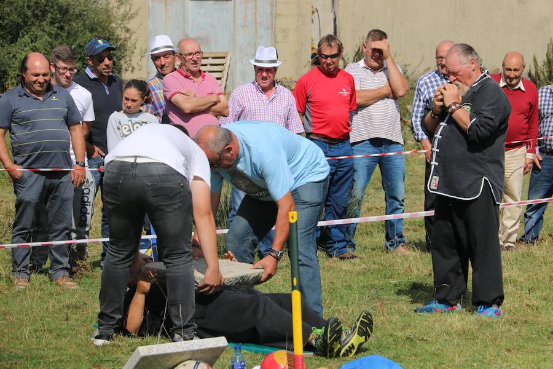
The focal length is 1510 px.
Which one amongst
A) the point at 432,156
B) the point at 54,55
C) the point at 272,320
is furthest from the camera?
the point at 54,55

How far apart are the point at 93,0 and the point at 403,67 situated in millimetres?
9210

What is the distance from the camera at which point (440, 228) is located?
41.6 feet

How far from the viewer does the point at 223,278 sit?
411 inches

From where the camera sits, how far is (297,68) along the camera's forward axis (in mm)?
36125

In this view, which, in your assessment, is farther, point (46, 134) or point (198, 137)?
point (46, 134)

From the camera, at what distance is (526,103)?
57.8 ft

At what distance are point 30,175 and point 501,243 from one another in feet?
19.8

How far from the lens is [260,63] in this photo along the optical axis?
16.8 m

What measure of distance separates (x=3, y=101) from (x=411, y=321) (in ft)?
15.4

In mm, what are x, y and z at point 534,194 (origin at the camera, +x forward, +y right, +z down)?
(18215, 3112, 115)

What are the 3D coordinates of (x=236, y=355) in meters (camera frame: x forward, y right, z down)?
(9.32, -0.25, 1.05)

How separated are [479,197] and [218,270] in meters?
2.72

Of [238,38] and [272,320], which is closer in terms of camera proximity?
[272,320]

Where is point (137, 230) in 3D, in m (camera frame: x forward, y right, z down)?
(10.36, -0.95, 0.32)

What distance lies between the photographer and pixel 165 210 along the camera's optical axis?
9.99m

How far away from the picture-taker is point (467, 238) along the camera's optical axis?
12455 millimetres

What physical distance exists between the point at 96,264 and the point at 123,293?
6.12 metres

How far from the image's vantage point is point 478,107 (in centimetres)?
1200

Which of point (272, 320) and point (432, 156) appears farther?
point (432, 156)

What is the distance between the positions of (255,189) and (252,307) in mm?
1229

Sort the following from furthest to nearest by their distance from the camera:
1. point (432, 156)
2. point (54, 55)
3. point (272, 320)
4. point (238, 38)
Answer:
1. point (238, 38)
2. point (54, 55)
3. point (432, 156)
4. point (272, 320)

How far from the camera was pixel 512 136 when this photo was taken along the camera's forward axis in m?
17.7
